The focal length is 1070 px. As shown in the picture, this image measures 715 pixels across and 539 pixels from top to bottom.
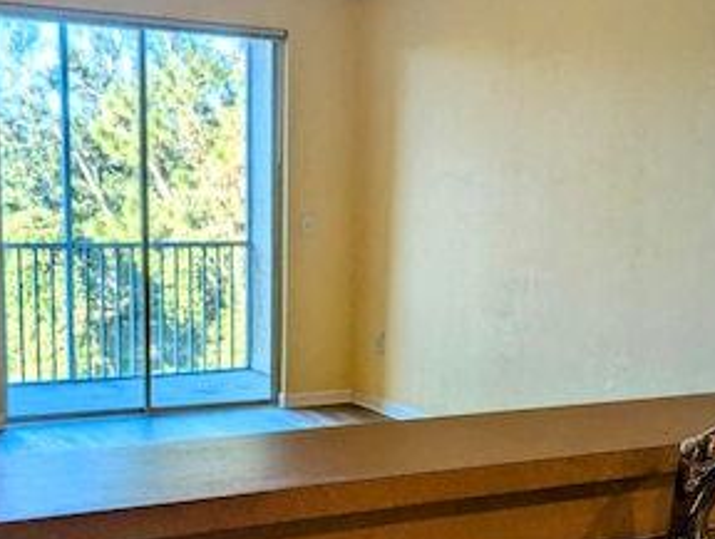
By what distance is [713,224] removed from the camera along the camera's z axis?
4.35 metres

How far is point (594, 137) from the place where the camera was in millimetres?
4995

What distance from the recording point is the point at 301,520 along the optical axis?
1.35 metres

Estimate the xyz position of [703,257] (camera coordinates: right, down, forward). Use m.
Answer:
(1.41, -0.04, 4.40)

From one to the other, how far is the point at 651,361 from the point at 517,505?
3.32m

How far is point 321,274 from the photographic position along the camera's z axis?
6.90m

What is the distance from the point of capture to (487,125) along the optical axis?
5723mm

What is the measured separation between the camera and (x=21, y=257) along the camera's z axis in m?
6.50

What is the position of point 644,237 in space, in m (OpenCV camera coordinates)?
(1.25, -0.13, 4.70)

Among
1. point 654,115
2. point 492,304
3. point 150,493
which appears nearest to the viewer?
point 150,493

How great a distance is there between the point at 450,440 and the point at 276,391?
5297 millimetres

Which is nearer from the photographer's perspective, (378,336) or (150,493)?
(150,493)

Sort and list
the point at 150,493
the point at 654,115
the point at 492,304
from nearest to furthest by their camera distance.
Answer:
the point at 150,493 < the point at 654,115 < the point at 492,304

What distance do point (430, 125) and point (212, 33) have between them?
1.45m

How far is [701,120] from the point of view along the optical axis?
442 centimetres

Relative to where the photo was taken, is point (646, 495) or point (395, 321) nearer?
point (646, 495)

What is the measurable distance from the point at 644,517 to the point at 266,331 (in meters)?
5.38

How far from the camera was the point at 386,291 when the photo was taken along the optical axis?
21.9ft

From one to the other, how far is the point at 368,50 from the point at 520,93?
1620 mm

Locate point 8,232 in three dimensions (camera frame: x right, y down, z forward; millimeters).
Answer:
(-2078, -214, 6393)

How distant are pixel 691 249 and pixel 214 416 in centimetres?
318

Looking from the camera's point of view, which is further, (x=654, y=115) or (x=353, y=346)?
(x=353, y=346)

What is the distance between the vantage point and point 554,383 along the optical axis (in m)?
5.25
